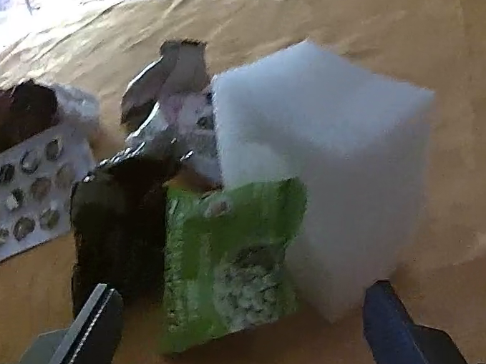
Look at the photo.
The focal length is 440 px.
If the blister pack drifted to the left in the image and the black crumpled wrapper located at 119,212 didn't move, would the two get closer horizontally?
no

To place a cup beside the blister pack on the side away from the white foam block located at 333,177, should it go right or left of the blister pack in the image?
left

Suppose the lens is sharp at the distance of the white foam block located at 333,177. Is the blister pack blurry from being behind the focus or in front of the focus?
behind the focus

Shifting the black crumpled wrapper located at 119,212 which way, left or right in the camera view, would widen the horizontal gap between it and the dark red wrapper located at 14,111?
right

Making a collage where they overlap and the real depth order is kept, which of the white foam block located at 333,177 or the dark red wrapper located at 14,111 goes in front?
the white foam block

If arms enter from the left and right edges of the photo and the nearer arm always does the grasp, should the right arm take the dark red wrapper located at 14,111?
no

